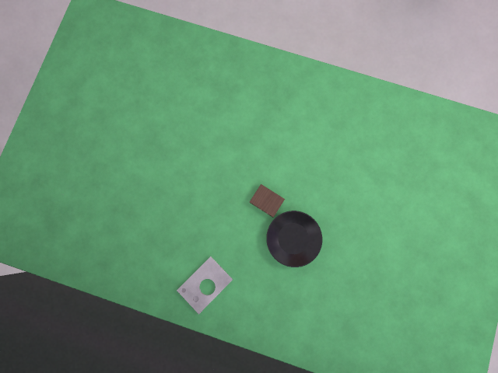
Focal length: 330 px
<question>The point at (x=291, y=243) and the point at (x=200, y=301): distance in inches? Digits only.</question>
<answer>11.6</answer>
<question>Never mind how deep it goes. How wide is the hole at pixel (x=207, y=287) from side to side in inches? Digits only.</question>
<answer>1.7</answer>
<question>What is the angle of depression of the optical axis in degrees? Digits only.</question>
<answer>81</answer>
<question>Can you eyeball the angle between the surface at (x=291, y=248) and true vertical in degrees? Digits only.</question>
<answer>90</answer>
